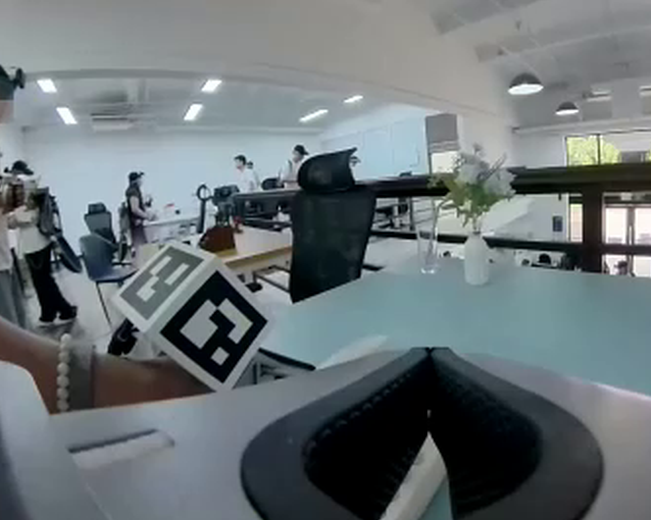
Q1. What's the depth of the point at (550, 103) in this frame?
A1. About 4.519m.

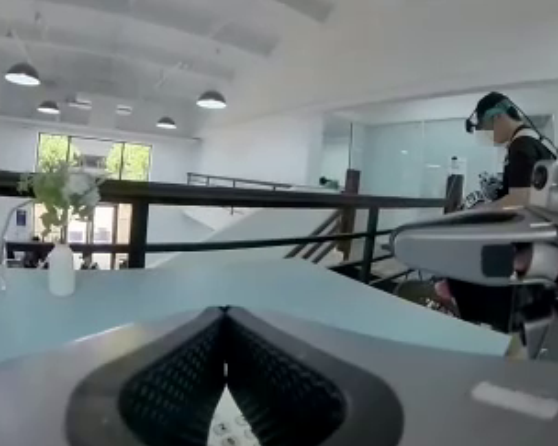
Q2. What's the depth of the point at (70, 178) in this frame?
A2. About 0.457m.

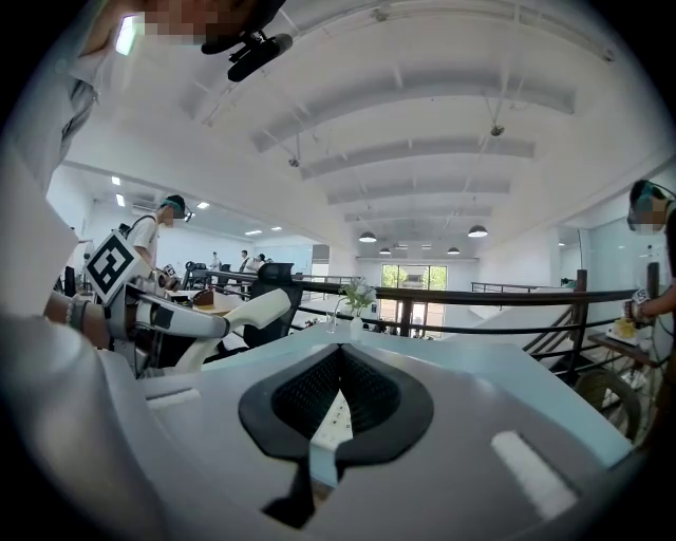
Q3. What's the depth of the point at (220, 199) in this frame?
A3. About 2.520m.

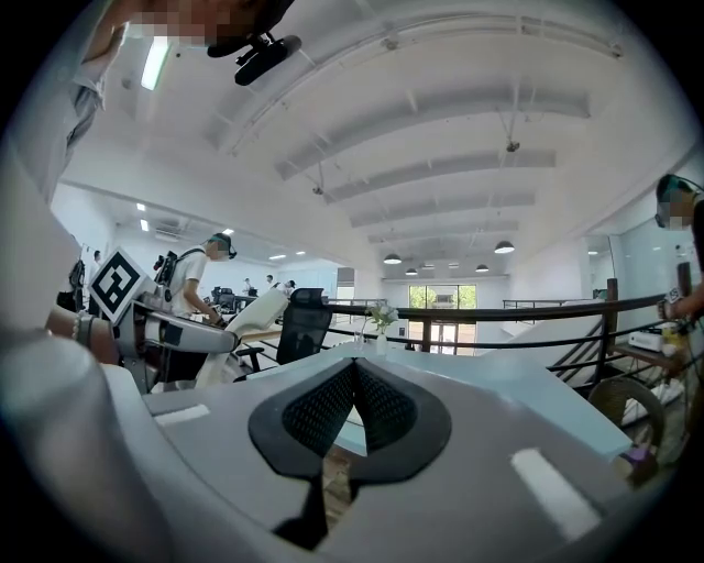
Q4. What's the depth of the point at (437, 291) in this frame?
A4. About 6.412m.

